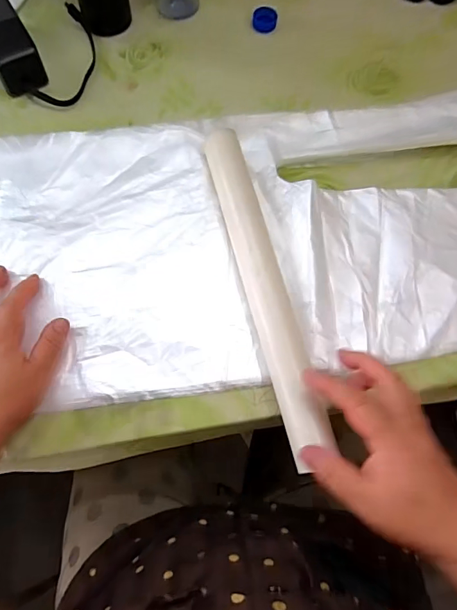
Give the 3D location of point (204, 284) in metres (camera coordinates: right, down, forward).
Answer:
(-0.025, -0.021, 0.447)

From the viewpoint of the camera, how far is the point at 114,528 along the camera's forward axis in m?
0.443

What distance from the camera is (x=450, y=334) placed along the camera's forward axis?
435 millimetres

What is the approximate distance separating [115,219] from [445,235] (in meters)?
0.355

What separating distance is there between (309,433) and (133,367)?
0.583ft

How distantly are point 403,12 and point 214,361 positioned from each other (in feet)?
1.727

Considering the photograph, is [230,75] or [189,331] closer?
[189,331]

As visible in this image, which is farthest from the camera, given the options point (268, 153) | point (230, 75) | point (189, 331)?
point (230, 75)

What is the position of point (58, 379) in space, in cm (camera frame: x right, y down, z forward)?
(-16.4, 7.2, 40.2)

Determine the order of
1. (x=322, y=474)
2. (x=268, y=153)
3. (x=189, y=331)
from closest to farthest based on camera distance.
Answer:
(x=322, y=474) < (x=189, y=331) < (x=268, y=153)

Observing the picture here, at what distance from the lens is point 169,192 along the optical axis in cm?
47.4

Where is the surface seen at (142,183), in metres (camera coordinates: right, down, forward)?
(-0.095, -0.132, 0.476)

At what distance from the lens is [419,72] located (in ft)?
1.844

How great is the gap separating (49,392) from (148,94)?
376 millimetres

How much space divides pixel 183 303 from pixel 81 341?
0.109 meters

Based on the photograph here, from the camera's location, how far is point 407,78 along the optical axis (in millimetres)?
561

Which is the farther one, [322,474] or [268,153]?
[268,153]

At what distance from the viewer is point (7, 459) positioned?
1.280 ft

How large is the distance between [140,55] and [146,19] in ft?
0.215

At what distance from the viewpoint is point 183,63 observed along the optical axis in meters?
0.560

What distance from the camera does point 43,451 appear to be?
0.398 meters

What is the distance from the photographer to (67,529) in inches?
18.55
